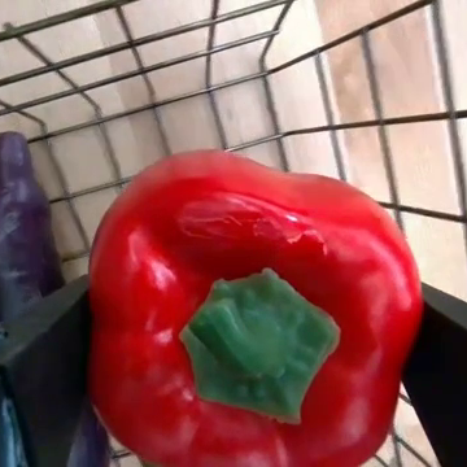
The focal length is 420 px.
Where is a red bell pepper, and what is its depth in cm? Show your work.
Location: (253, 270)
Edge pixels: (92, 309), (420, 309)
Size in the image = 420 − 92 = 328 px
Real size ≈ 6.5 cm
Distance from the camera = focal length × real size / size in the image = 420 × 6.5 / 328 = 8.3 cm
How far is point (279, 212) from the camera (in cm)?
7.8
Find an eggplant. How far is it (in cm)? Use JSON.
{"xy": [23, 271], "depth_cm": 16.7}
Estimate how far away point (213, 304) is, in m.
0.080
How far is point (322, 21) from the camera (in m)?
0.184
